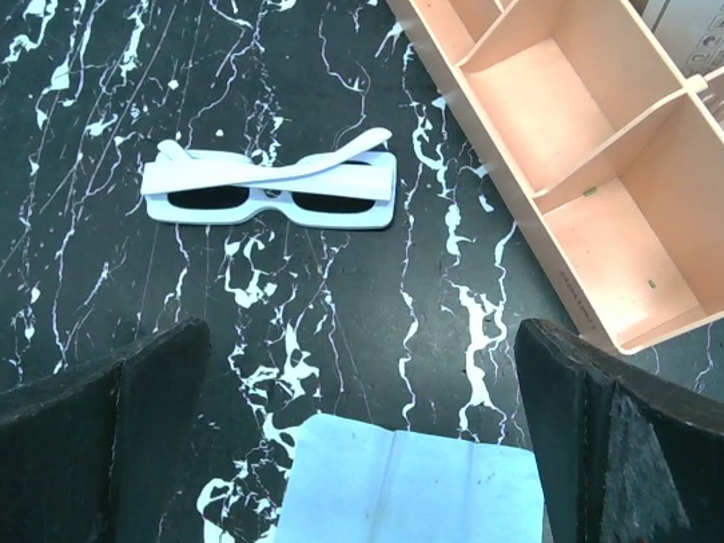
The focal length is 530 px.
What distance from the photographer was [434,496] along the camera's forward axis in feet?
0.863

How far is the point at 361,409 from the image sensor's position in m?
0.278

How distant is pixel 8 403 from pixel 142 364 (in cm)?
2.4

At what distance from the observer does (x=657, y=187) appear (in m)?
0.245

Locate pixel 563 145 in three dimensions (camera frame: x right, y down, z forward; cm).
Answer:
(10.3, -6.5, 26.4)

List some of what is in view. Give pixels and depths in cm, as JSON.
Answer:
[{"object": "sunglasses", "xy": [271, 189], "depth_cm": 28.8}]

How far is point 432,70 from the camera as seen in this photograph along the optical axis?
0.299 metres

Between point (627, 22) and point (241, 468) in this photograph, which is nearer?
point (627, 22)

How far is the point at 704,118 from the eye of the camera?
0.193 m

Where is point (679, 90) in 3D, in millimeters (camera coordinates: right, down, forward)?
(124, -71, 197)

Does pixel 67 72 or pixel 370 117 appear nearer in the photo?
pixel 370 117

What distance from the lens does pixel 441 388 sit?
274 mm

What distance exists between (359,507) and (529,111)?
8.73 inches

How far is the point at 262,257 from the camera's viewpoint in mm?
305

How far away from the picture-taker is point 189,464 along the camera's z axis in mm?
288

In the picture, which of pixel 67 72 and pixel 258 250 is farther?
pixel 67 72

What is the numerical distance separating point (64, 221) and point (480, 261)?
0.829 ft

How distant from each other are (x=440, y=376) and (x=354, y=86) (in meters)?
0.178
